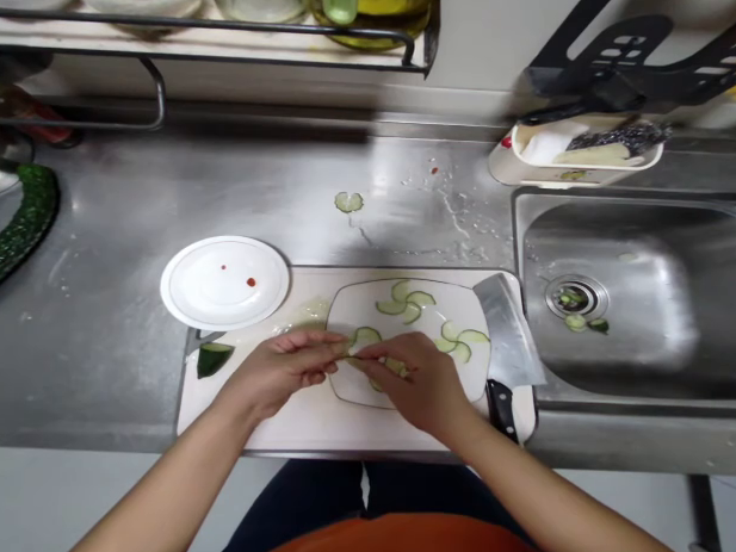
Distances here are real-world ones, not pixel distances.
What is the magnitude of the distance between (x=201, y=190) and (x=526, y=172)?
1.419 ft

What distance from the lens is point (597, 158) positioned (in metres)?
0.442

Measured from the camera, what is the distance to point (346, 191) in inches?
19.45

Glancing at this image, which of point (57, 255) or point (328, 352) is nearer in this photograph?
point (328, 352)

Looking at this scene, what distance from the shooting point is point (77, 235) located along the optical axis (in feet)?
1.550

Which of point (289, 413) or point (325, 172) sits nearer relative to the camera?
point (289, 413)

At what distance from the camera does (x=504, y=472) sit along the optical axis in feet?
1.050

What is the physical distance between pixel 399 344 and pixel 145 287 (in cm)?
33.1

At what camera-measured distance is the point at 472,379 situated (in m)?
0.451

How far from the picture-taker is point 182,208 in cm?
48.6

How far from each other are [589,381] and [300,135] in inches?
26.97

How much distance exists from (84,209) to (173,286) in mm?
202

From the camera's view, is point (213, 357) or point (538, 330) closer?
point (213, 357)

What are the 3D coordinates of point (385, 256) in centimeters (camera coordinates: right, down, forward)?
(2.1, -3.5, 48.5)

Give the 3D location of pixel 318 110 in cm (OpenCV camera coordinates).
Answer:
(-6.7, -29.4, 47.5)

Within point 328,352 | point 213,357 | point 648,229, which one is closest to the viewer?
point 328,352

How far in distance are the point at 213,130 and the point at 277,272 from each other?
28.8 centimetres

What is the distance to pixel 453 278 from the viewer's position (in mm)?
477

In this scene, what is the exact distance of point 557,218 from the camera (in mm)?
674

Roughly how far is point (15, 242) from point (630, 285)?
37.02 inches

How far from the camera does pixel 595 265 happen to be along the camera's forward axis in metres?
0.707

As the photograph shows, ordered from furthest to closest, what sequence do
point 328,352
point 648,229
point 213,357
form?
point 648,229
point 213,357
point 328,352

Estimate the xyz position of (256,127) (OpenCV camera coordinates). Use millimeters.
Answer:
(-157, -274, 493)
